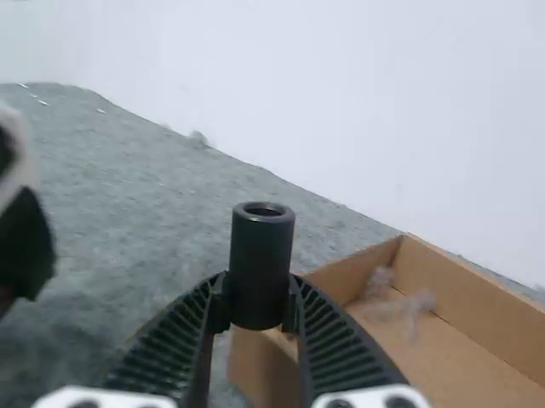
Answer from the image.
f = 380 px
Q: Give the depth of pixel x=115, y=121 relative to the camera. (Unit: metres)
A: The camera is 0.548 metres from pixel x=115, y=121.
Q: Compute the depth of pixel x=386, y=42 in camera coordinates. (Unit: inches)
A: 15.6 inches or so.
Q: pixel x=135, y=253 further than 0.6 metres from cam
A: no
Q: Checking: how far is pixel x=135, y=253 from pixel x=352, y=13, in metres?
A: Best guess: 0.323 metres.
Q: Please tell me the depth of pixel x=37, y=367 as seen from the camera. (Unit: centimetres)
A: Looks like 17.2 centimetres.
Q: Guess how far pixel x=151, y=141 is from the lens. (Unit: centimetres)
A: It's about 50.1 centimetres away.
